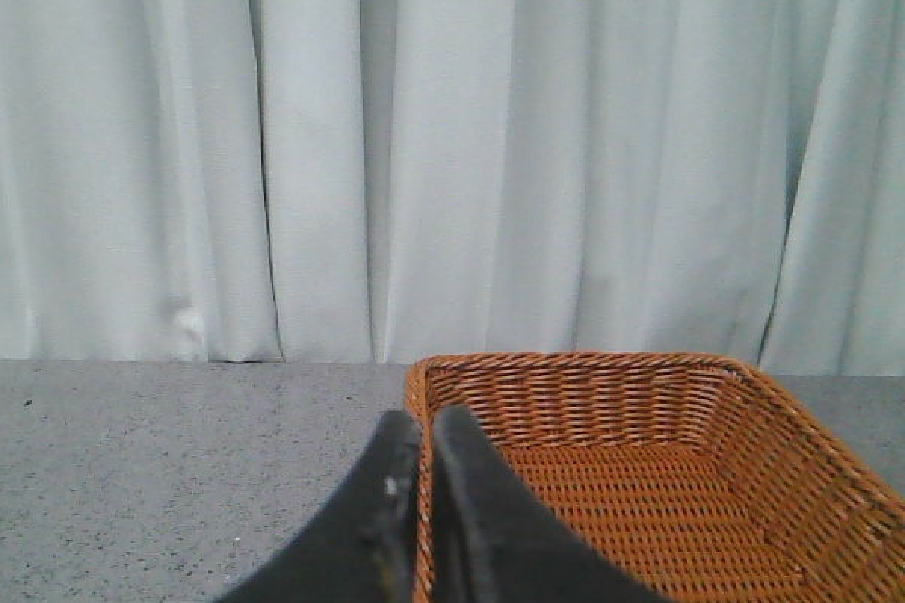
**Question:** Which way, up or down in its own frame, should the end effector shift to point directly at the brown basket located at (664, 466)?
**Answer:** Down.

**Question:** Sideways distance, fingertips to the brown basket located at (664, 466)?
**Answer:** Right 0.165 m.

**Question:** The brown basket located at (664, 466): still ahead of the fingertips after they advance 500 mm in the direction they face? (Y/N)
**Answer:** N.

